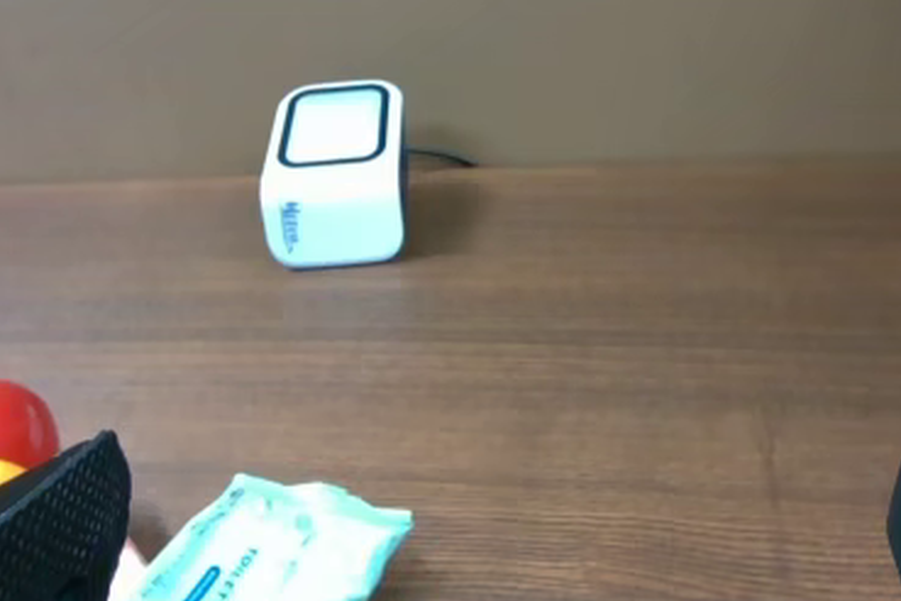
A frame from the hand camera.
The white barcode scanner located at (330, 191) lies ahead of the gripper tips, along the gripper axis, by 0.381 meters.
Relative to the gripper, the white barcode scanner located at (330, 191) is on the left.
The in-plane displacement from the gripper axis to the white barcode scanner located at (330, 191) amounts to 0.116 meters to the left and 0.137 meters down.
